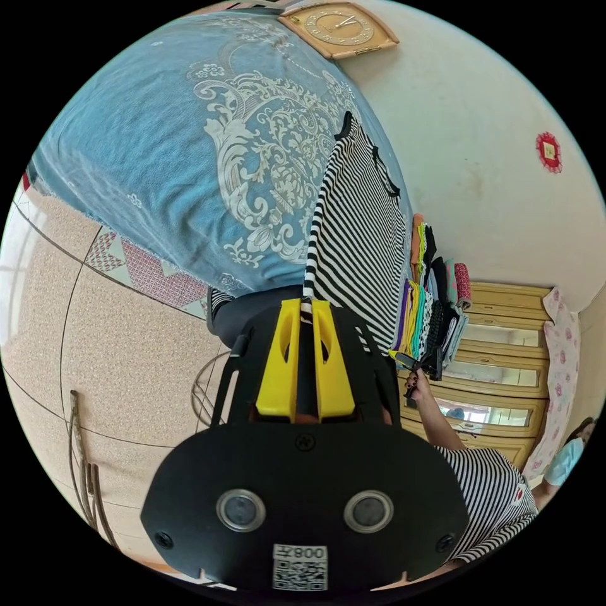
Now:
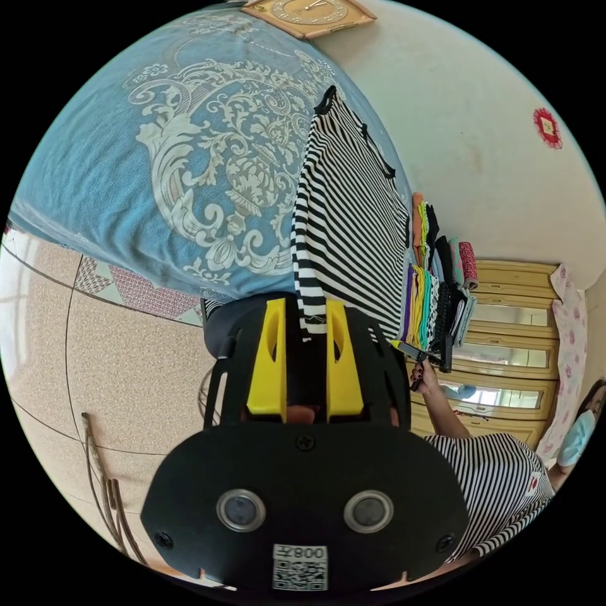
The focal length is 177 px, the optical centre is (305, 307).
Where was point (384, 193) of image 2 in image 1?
[387, 211]
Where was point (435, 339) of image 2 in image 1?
[427, 352]
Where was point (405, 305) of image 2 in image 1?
[400, 316]
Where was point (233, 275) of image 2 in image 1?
[265, 258]
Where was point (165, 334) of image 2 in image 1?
[168, 322]
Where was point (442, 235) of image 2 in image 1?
[438, 256]
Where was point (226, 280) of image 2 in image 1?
[257, 262]
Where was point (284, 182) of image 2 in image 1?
[310, 191]
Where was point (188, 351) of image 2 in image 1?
[188, 342]
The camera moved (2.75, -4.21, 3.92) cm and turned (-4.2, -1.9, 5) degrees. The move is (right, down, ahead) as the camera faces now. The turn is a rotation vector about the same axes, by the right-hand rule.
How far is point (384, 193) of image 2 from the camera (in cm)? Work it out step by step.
Match in image 1: (387, 211)
Lens distortion: too large to triangulate
Estimated depth ≈ 48.7 cm
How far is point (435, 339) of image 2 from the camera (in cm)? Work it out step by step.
Match in image 1: (427, 352)
Lens distortion: too large to triangulate
Estimated depth ≈ 92.0 cm
